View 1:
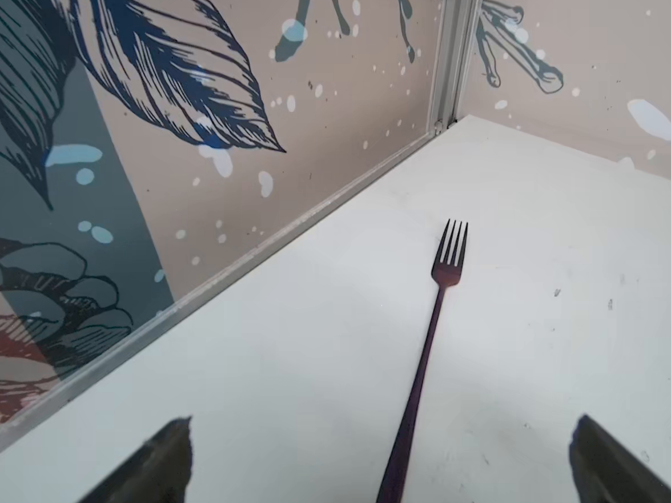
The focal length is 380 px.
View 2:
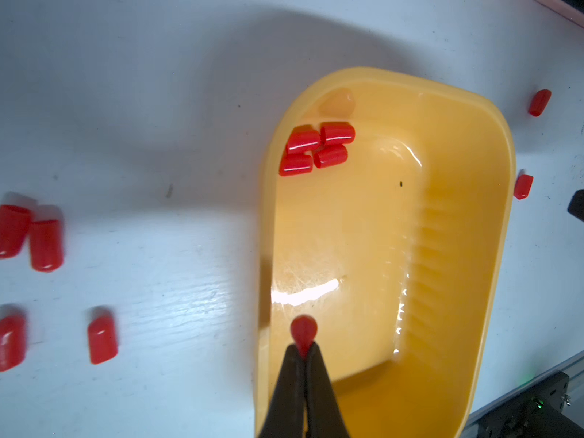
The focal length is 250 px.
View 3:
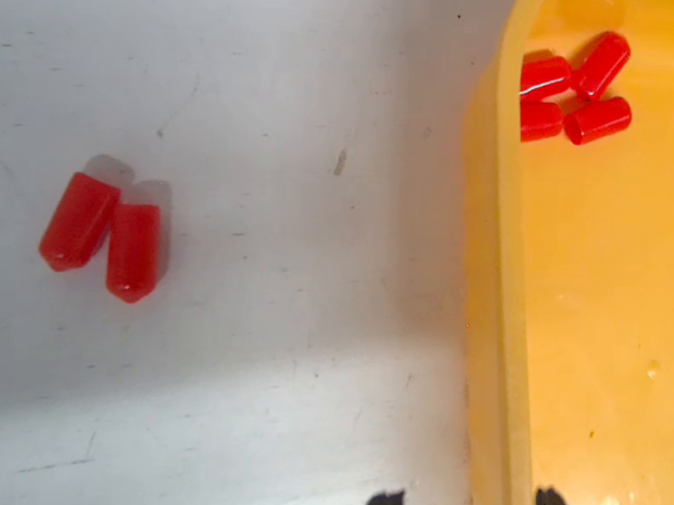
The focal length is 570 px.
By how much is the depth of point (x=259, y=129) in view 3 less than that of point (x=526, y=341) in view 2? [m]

0.138

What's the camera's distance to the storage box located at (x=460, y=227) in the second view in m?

0.173

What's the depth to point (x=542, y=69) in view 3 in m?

0.176

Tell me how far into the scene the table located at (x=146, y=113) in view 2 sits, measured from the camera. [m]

0.134

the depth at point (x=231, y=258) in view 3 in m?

0.179

